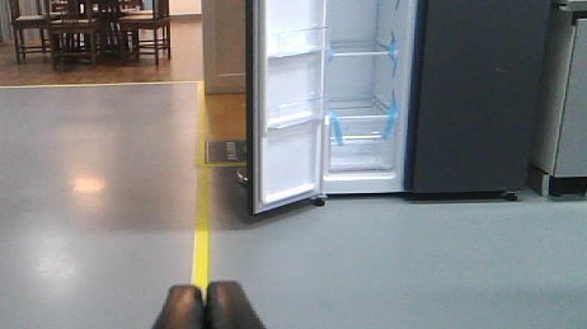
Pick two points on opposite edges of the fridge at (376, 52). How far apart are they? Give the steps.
Real span ≈ 117.1 cm
Edges: (247, 52), (541, 52)
Apparent span = 541 - 247 = 294 px
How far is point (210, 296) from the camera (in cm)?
11.1
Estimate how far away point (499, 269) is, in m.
2.057
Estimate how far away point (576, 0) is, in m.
2.438
